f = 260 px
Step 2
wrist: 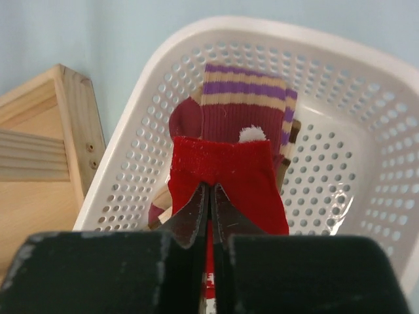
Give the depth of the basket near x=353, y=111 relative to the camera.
22.4 centimetres
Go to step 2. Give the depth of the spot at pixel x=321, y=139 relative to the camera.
24.7 centimetres
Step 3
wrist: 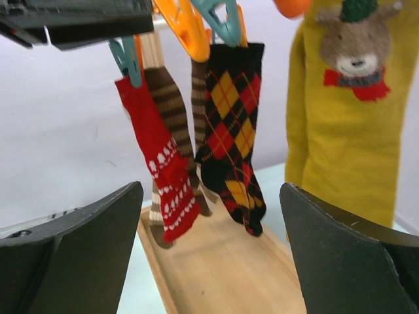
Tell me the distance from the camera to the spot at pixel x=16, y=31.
17.0 centimetres
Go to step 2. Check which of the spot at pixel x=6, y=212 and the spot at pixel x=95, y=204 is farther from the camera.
the spot at pixel x=6, y=212
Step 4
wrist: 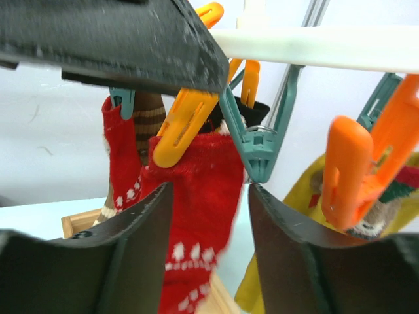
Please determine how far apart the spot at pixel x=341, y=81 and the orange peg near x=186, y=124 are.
53.2 centimetres
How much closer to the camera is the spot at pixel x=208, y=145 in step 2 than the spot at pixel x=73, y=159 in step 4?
47.7 centimetres
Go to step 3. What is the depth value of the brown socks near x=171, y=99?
36.5 centimetres
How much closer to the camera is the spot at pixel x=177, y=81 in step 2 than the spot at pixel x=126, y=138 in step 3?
43.5 centimetres
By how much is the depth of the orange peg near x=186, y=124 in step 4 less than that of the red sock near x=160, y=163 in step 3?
16.1 centimetres
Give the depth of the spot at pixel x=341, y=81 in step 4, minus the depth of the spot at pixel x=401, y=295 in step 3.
51.0 centimetres
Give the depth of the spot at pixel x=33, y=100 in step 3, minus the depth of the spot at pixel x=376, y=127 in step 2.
36.2 centimetres
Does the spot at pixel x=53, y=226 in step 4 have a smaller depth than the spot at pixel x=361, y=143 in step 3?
no
